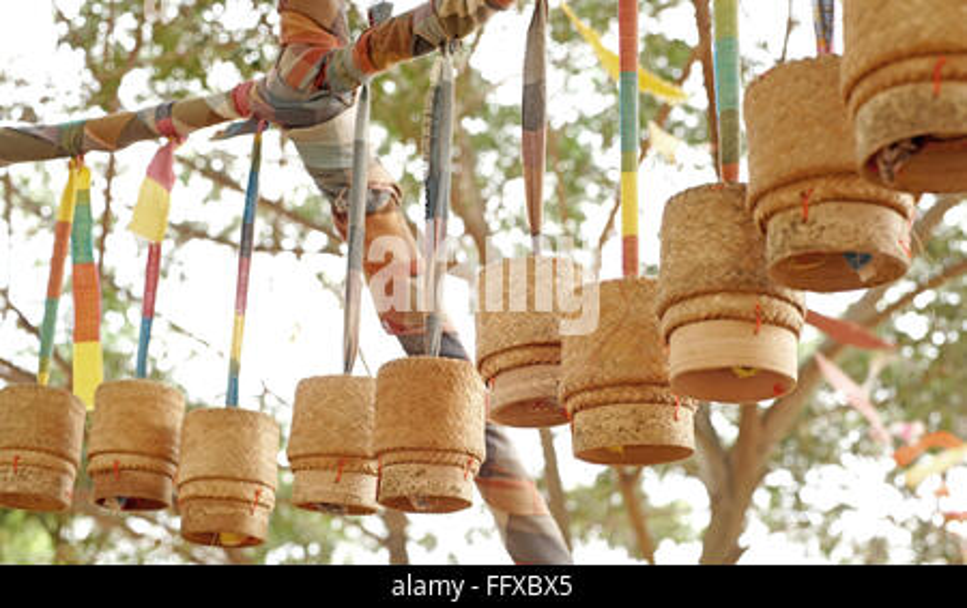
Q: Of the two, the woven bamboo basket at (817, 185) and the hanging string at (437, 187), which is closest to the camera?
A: The woven bamboo basket.
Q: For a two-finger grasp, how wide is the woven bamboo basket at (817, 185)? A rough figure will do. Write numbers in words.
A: Twelve centimetres.
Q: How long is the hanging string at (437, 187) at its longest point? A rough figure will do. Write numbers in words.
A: Twenty-nine centimetres.
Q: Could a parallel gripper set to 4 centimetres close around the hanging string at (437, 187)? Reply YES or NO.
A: YES.
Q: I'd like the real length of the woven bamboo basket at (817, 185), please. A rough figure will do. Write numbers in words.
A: Seventeen centimetres.
